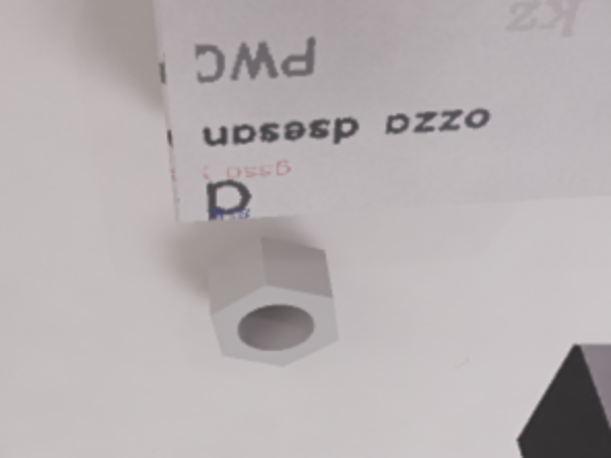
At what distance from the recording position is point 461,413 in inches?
9.72

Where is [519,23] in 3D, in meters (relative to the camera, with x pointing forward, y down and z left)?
(0.123, -0.027, -0.028)

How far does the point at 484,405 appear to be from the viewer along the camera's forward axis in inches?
9.63

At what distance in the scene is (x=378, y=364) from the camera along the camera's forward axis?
0.739ft

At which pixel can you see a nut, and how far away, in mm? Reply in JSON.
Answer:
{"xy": [271, 283], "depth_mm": 177}

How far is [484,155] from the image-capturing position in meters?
0.14

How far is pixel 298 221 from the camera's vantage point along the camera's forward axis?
184 mm

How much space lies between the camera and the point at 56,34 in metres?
0.14

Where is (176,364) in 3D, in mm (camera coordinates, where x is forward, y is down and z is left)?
(217, 34, 32)

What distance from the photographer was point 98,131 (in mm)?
159

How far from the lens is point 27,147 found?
0.16 meters
